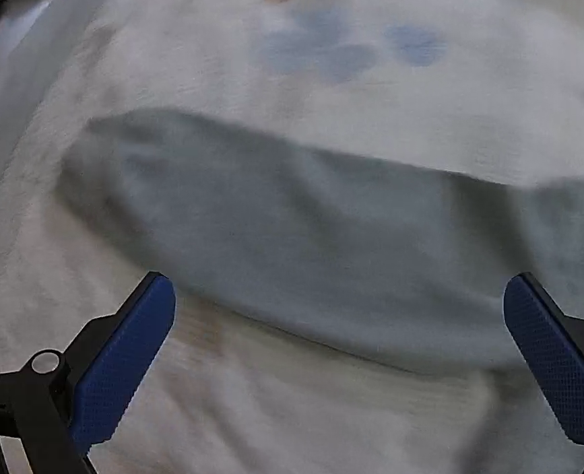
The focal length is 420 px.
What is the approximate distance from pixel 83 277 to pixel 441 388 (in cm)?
30.7

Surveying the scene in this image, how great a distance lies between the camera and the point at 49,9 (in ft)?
1.21

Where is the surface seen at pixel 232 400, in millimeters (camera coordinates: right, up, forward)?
(-50, -132, 311)

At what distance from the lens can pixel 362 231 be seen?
32.7 cm

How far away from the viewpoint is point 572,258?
1.065 ft

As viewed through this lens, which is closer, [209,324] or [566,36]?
[209,324]

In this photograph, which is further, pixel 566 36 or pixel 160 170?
pixel 566 36

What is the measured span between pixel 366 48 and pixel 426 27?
77 mm

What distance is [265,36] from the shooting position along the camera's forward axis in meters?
0.36

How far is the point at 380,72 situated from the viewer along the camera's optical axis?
0.36m

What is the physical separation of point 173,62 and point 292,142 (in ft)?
0.46

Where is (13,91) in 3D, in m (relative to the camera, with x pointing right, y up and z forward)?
(-0.304, 0.135, 0.348)

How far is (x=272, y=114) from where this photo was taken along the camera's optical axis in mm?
346

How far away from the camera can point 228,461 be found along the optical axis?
30.0 cm

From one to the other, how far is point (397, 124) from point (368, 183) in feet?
0.21

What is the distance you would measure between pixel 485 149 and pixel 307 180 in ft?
0.56

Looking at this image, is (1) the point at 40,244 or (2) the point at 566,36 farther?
(2) the point at 566,36

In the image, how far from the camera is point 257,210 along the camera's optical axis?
0.33 meters

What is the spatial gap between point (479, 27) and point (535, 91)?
0.10m

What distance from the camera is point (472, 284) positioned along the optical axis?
1.045ft

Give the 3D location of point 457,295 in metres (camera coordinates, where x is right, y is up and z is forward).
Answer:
(0.133, -0.051, 0.317)
